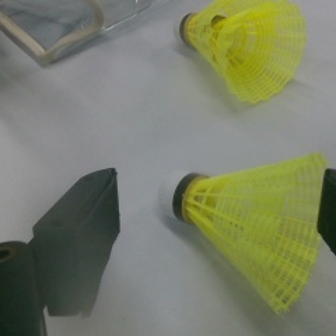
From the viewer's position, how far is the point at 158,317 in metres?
0.142

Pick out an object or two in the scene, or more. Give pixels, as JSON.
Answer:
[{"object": "yellow shuttlecock", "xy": [252, 224]}]

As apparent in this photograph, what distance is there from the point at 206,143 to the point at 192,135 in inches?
0.50

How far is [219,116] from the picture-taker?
208 millimetres

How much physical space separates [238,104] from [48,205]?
0.469ft

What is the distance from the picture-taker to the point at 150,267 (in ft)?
0.514

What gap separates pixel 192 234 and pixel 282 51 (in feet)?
0.482

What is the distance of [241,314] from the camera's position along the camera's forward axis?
0.440 feet

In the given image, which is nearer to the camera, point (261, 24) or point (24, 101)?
point (261, 24)

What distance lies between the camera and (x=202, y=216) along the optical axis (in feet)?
0.489

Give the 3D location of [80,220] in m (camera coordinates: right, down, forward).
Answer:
(-0.020, 0.012, 0.071)

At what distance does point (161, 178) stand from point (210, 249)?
5.5 centimetres

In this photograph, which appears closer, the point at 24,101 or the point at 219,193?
the point at 219,193

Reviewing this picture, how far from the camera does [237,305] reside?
136 mm

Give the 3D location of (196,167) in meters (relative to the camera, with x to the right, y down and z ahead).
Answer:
(0.018, 0.000, 0.186)

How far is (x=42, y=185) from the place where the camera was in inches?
8.09

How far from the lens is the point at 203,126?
0.673 ft

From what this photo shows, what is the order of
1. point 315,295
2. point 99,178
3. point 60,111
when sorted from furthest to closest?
1. point 60,111
2. point 315,295
3. point 99,178
